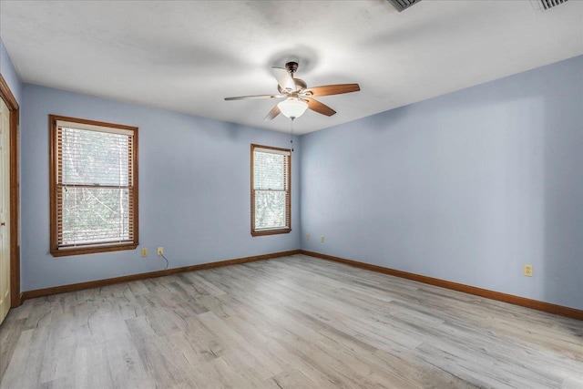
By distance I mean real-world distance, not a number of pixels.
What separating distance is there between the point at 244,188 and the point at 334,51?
3067 mm

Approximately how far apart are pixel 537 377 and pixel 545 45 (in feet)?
8.82

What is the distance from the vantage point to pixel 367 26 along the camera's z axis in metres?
2.21

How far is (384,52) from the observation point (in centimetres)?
260

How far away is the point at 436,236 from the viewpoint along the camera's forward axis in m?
3.74

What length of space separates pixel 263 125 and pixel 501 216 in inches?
150

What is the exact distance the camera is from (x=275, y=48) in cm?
250

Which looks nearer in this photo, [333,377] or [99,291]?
[333,377]

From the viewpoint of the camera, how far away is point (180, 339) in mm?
2293

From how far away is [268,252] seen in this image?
540cm

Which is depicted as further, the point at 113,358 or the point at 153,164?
the point at 153,164

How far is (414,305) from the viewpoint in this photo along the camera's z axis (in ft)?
9.87

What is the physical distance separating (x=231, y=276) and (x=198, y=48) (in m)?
3.01

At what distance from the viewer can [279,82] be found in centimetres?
262

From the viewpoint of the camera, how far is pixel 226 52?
2.57 m

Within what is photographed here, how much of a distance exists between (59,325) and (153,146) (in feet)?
8.14

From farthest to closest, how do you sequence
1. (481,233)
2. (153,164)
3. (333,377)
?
1. (153,164)
2. (481,233)
3. (333,377)

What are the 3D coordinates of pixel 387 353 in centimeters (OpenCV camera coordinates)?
(71, 117, 207)

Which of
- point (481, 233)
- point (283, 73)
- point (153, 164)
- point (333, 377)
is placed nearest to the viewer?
point (333, 377)

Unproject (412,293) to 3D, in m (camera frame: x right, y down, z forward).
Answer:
(1.46, 1.20, 3.39)

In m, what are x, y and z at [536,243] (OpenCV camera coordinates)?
(2.55, 0.51, 2.93)

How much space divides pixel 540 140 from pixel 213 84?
3593 mm
